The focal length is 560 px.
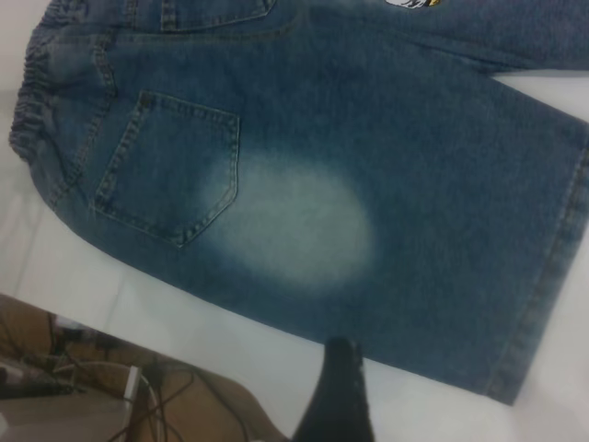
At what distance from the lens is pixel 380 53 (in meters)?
0.488

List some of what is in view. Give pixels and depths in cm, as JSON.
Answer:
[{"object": "brown floor", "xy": [109, 387], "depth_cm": 132.5}, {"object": "plain leg", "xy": [305, 221], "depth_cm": 47.8}]

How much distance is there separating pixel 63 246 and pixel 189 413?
0.744 m

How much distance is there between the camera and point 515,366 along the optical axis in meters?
0.408

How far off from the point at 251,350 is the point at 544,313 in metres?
0.234

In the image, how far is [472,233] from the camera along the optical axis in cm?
43.5

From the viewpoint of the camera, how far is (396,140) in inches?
18.46

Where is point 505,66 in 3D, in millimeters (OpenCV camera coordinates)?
(174, -128, 455)

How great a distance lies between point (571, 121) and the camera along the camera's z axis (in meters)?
0.433

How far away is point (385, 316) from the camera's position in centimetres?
44.6

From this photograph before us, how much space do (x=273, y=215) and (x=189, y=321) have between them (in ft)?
0.423

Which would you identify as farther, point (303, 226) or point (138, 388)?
point (138, 388)

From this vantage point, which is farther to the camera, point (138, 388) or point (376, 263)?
point (138, 388)

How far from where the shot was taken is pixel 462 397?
1.376 ft

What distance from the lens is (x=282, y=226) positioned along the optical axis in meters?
0.483

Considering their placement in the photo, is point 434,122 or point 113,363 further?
point 113,363

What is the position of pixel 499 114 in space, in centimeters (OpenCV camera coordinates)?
(16.8, -8.9, 45.2)

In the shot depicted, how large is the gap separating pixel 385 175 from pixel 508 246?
110 mm
